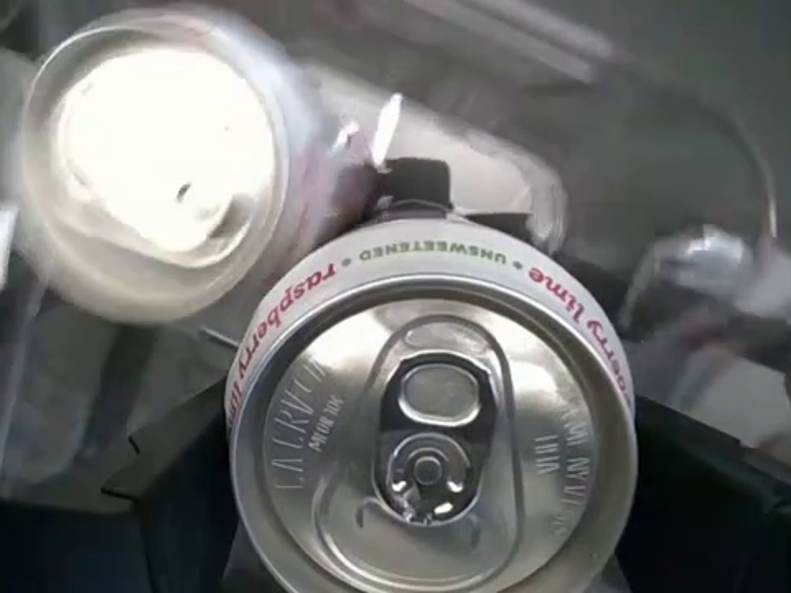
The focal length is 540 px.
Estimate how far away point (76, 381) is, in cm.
25.5
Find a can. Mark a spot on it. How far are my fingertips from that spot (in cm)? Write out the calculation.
Where the fingertips would meet: pixel (420, 392), depth ≈ 10.9 cm
Can: pixel (427, 389), depth ≈ 7.5 cm
Forward = object depth - fingertip depth = 7.5 - 10.9 = -3.4 cm
Right of the fingertips ≈ -0.2 cm
Down from the fingertips ≈ -0.6 cm
Straight-line distance = sqrt(forward^2 + right^2 + down^2) = sqrt((-3.4)^2 + (-0.2)^2 + (-0.6)^2) = 3.5 cm
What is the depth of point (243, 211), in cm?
10.4
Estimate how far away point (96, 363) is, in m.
0.252
